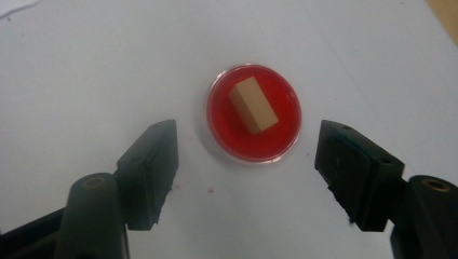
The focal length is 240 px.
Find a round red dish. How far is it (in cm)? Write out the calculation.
Pixel: (278, 94)
Endpoints: (252, 65), (252, 162)
Size in pixels = 162 − 65 = 97 px
Real size ≈ 7.6 cm
Depth = focal length × real size / size in pixels = 240 × 7.6 / 97 = 18.8 cm
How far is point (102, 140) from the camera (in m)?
0.163
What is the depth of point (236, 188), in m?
0.182
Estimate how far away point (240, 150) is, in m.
0.171
